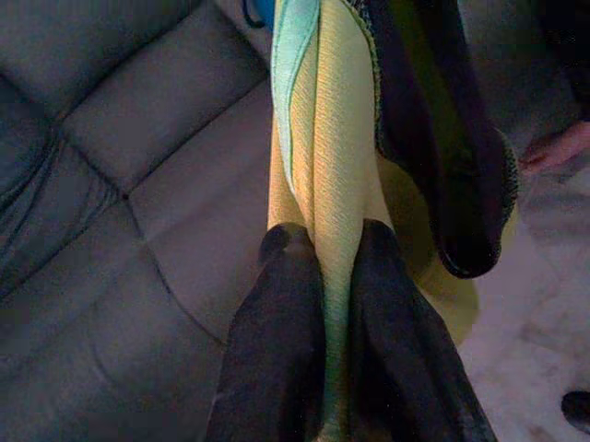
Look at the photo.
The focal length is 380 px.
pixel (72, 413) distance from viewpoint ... 0.561m
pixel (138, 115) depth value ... 0.916m
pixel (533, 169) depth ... 0.915m
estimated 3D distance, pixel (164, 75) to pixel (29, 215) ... 0.460m
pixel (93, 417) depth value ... 0.571m
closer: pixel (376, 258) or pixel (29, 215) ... Pixel (376, 258)
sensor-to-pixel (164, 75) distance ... 0.923m
